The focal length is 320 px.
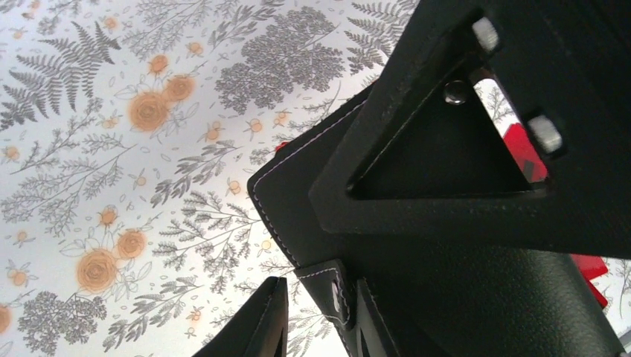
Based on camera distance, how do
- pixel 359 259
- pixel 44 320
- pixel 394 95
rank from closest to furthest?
pixel 394 95
pixel 359 259
pixel 44 320

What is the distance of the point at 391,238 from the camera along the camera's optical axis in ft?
0.31

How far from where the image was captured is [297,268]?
120 mm

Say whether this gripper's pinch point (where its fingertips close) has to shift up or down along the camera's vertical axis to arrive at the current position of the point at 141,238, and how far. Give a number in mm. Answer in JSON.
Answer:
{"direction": "down", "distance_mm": 27}

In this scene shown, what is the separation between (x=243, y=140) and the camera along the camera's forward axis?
342mm

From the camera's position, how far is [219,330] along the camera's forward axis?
30.8cm

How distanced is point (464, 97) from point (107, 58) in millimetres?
410

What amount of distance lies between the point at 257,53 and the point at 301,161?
29.1 cm

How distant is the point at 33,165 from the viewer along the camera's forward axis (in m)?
0.34

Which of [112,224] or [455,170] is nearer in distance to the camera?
[455,170]

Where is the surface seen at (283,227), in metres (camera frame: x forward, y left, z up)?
(0.117, 0.012, -0.018)

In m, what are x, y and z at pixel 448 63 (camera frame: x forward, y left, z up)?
(0.074, -0.030, 0.026)

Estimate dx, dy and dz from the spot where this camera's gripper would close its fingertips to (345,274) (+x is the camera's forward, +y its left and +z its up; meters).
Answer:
(0.010, -0.008, 0.003)

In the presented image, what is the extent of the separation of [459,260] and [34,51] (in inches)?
19.16

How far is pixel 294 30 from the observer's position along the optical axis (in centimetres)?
36.4

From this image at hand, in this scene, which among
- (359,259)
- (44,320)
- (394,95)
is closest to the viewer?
(394,95)

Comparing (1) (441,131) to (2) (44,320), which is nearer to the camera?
(1) (441,131)

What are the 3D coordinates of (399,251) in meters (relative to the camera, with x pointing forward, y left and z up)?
(0.095, -0.024, -0.022)

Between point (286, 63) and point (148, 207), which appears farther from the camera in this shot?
point (286, 63)

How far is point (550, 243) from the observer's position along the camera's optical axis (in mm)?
57

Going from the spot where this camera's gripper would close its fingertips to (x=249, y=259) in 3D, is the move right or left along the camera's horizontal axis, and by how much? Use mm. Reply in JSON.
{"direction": "left", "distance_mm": 69}

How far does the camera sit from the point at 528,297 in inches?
3.07

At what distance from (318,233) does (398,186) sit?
0.03 metres

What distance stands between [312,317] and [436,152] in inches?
10.50

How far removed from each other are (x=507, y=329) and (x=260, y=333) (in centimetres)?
6.3

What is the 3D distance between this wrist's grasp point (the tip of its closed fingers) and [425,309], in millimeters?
30

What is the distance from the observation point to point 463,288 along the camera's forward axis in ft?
0.28
